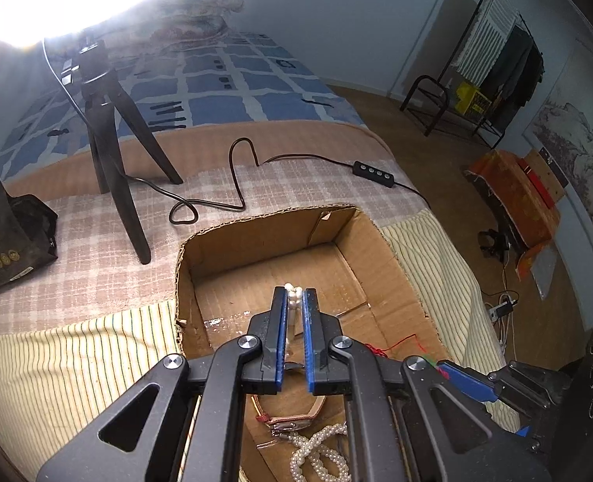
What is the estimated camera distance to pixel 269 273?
0.223 metres

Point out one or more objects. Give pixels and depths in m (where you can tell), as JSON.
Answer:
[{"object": "black bag", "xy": [4, 237]}, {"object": "open cardboard box", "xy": [277, 226], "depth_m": 0.199}, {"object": "controller", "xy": [372, 174], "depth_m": 0.347}, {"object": "ring-light tripod", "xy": [113, 175]}, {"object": "cream pearl necklace", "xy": [293, 298]}]

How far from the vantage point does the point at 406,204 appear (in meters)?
0.345

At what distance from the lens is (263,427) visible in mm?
150

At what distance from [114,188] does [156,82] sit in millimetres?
481

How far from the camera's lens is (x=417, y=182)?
3.399ft

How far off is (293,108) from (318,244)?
34.5 cm

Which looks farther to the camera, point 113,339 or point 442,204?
point 442,204

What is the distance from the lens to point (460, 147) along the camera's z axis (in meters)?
1.569

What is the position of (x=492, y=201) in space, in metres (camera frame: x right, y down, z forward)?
(1.235, -0.238, 1.127)

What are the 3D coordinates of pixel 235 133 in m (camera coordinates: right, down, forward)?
(-0.094, -0.166, 0.337)

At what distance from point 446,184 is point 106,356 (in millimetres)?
1456

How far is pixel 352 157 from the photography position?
378mm

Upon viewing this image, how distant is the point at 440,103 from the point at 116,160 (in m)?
1.803

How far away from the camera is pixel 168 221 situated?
0.772 ft

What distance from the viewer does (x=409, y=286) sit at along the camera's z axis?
0.617 feet

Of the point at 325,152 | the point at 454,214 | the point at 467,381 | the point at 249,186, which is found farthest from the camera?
the point at 454,214

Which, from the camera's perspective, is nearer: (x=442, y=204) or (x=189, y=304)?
(x=189, y=304)
